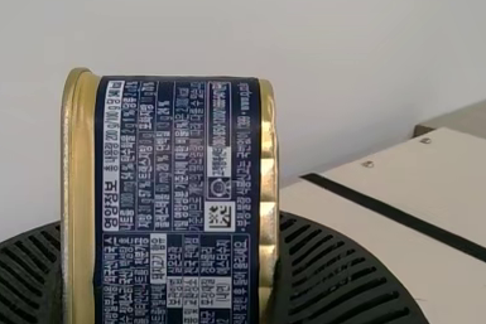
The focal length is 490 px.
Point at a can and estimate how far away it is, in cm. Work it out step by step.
Pixel: (171, 156)
Edge pixels: (62, 259), (275, 259)
Apparent size = 275 - 62 = 213 px
True size ~ 4.5 cm
Depth = focal length * true size / apparent size = 490 * 4.5 / 213 = 10.4 cm
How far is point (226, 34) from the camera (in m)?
0.53
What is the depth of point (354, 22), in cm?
63.4
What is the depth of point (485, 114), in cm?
84.8
